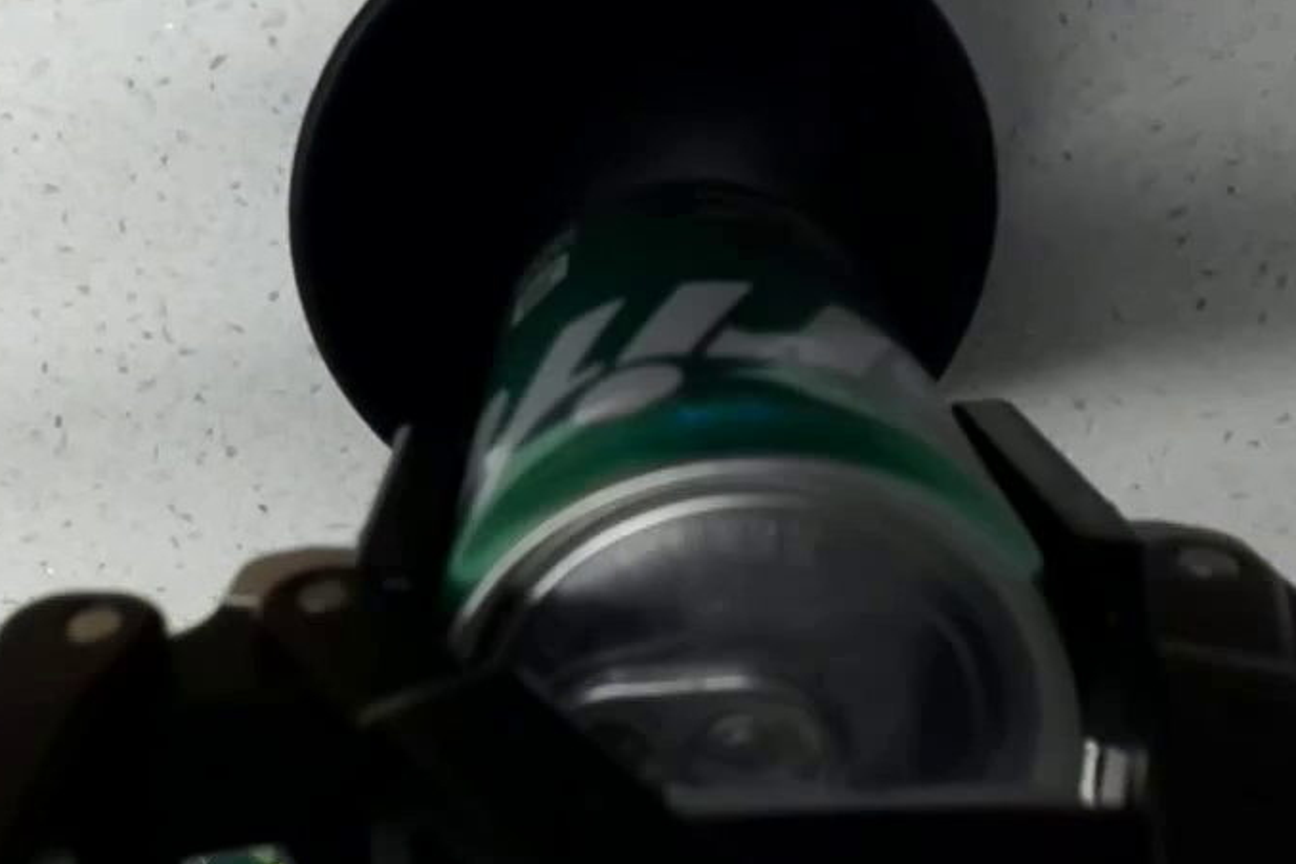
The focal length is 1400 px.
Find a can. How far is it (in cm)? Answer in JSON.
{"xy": [742, 559], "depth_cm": 12.9}
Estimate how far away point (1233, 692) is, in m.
0.100
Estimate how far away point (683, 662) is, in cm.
13.1
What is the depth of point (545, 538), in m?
0.131
